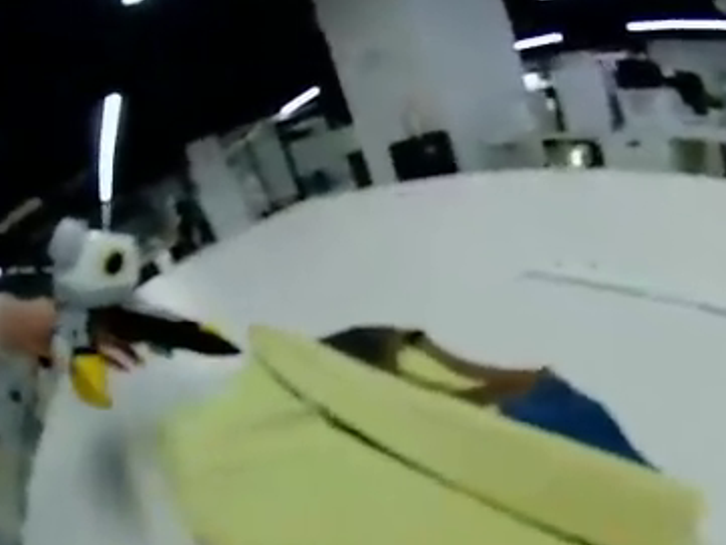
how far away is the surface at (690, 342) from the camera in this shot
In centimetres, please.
Roughly 22.4 cm
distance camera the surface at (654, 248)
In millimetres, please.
Roughly 384 mm
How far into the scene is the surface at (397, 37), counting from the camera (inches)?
Roughly 104.4 in
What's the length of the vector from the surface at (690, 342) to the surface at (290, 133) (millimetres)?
Roughly 6138 mm
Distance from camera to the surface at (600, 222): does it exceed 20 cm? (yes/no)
Yes
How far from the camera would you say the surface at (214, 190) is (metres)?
Roughly 5.658 m
